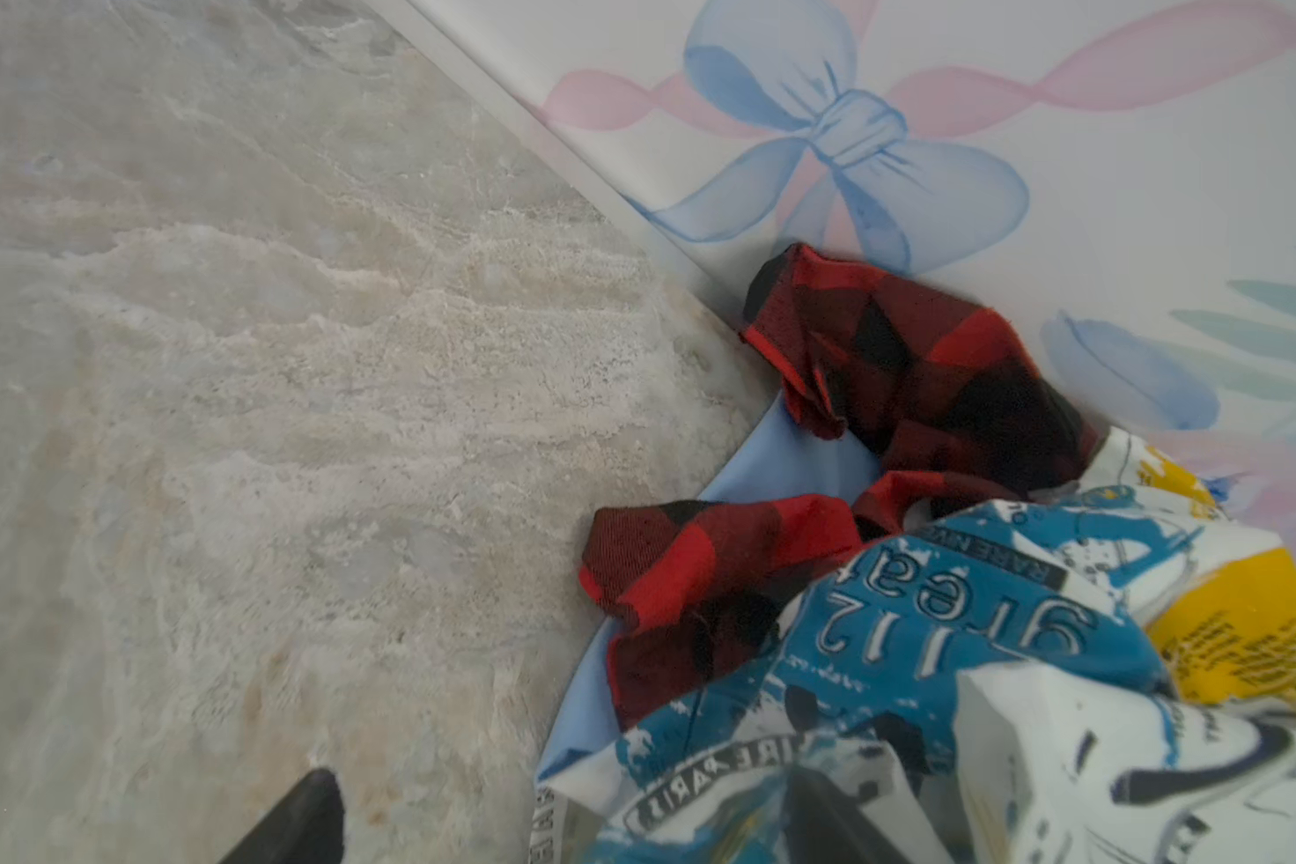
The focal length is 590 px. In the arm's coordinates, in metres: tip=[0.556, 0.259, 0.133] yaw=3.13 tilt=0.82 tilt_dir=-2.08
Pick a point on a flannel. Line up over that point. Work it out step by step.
Flannel: pixel (905, 366)
Spot straight below the gripper: (404, 702)
Error right in the picture: about 0.216 m
Error up in the picture: about 0.130 m
Picture right, in the arm's axes = (cos(yaw), sin(yaw)) = (cos(3.13), sin(3.13)) = (-1.000, 0.012)
Picture up, in the arm's axes = (-sin(yaw), cos(yaw)) = (-0.012, -1.000)
Move = error right * picture right + error up * picture up = 0.216 * (-1.000, 0.012) + 0.130 * (-0.012, -1.000) = (-0.218, -0.127) m
Goal = tip + move = (0.556, 0.259) + (-0.218, -0.127) = (0.338, 0.132) m
Length of the move = sqrt((-0.218)^2 + (-0.127)^2) = 0.252 m
Lined up already (within 0.02 m)? 0.252 >= 0.02, so no
